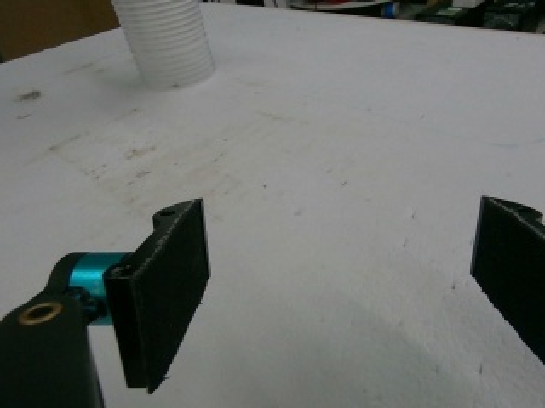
pixel (183, 291) ↔ pixel (164, 323) distance (inches)	0.4
pixel (465, 141) distance from pixel (48, 266) (inches)	9.2
shallower of pixel (496, 298) and pixel (465, 141)	pixel (496, 298)
pixel (183, 291) z distance from camera (inches)	3.3
depth at pixel (48, 266) (inches)	7.4
